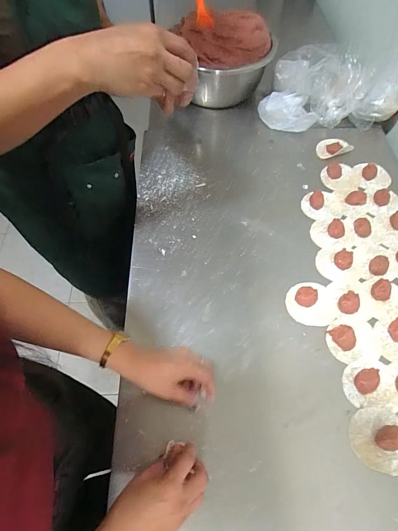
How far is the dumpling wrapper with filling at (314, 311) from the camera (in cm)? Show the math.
Edge pixels: (285, 306), (335, 306)
Real span ≈ 8.9 cm
Apparent span = 335 - 285 = 50 px
Focal length ≈ 310 px
Depth = focal length * real span / apparent span = 310 * 8.9 / 50 = 55.2 cm
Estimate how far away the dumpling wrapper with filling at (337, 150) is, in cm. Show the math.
Edge pixels: (317, 156), (352, 145)
Real span ≈ 8.9 cm
Apparent span = sqrt((352 - 317)^2 + (156 - 145)^2) = 37 px
Depth = focal length * real span / apparent span = 310 * 8.9 / 37 = 74.6 cm
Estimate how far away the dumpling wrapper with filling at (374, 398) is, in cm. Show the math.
Edge pixels: (343, 390), (397, 390)
Real span ≈ 8.4 cm
Apparent span = 397 - 343 = 54 px
Depth = focal length * real span / apparent span = 310 * 8.4 / 54 = 48.2 cm
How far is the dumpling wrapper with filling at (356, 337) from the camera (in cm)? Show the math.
Edge pixels: (325, 339), (377, 339)
Real span ≈ 8.6 cm
Apparent span = 377 - 325 = 52 px
Depth = focal length * real span / apparent span = 310 * 8.6 / 52 = 51.3 cm
